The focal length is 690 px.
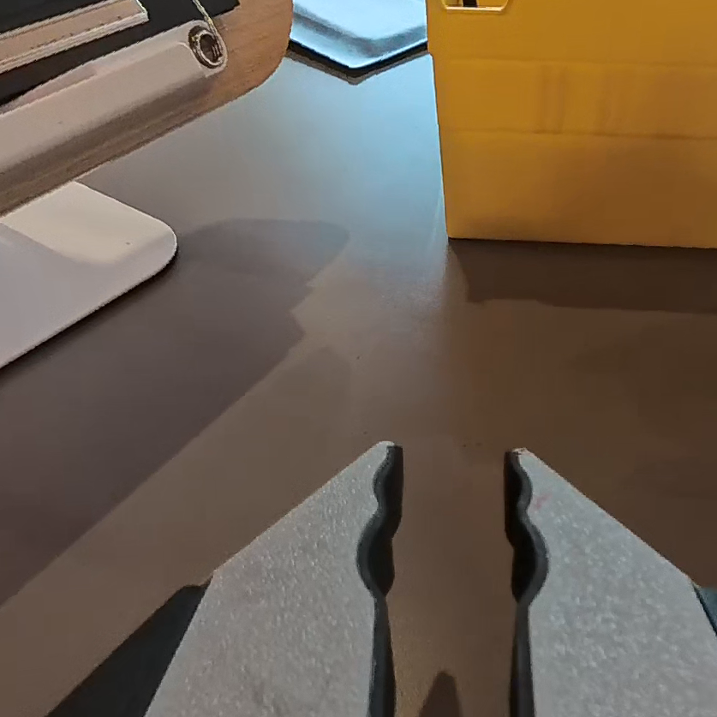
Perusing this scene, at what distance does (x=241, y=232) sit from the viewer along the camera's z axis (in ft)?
1.148

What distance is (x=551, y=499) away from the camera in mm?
107

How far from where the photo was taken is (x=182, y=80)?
0.806 feet

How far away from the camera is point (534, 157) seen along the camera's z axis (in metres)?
0.298

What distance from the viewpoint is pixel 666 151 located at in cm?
28.5

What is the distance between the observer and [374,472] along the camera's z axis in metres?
0.120

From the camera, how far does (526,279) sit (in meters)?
0.307

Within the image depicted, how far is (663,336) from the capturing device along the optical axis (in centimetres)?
27.1

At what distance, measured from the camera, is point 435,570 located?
19.7 centimetres
